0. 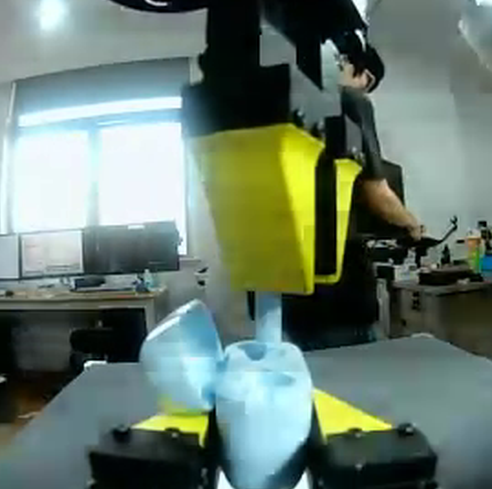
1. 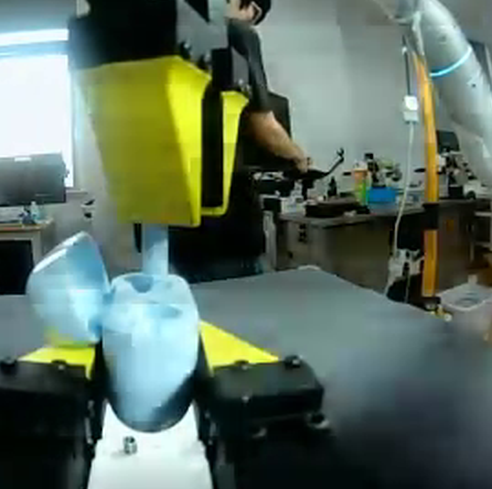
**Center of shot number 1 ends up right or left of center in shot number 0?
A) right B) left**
A

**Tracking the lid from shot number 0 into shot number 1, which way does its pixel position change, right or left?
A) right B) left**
B

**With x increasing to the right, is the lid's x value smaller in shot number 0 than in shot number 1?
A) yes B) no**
B

